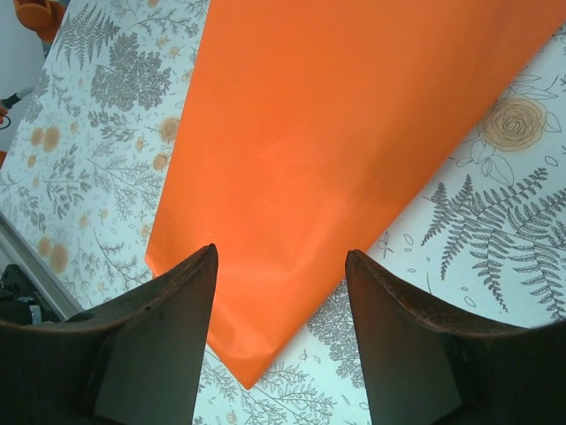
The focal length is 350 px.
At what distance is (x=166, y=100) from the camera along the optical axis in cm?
40.9

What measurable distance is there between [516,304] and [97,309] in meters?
0.251

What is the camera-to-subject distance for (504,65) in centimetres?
22.4

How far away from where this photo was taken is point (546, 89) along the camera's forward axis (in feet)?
0.782

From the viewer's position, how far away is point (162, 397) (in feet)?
0.275

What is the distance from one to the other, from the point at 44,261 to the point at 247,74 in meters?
0.402

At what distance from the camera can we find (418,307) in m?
0.083

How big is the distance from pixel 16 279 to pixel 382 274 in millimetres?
566

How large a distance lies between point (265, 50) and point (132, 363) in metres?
0.268

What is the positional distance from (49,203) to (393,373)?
54.6 cm

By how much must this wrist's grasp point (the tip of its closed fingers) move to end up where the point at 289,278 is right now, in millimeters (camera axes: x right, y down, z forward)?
(5, 32, 116)

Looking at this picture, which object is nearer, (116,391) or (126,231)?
(116,391)

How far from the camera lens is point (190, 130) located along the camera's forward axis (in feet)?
0.989

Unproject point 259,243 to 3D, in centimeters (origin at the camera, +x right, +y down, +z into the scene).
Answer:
(-2.0, 2.6, 27.8)

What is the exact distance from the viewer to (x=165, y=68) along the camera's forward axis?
417mm

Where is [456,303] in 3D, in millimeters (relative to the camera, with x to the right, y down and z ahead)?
(123, 66, 246)

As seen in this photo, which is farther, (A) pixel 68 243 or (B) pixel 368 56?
(A) pixel 68 243

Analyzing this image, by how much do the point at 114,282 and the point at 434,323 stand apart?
415mm

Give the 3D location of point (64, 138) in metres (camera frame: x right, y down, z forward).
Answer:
(-0.318, -0.104, 0.496)

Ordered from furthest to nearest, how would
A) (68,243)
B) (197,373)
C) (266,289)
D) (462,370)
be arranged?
1. (68,243)
2. (266,289)
3. (197,373)
4. (462,370)

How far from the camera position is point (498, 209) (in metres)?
0.242

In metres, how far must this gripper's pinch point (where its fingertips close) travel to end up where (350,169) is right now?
0.116

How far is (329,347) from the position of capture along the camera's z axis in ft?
0.931

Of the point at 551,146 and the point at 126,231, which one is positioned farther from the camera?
the point at 126,231

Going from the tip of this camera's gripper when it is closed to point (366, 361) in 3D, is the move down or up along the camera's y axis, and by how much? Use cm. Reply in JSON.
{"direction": "down", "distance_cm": 2.9}

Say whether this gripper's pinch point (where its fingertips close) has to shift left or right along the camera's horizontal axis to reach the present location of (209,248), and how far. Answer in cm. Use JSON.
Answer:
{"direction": "left", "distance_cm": 2.9}

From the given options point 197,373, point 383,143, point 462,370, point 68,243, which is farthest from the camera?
point 68,243
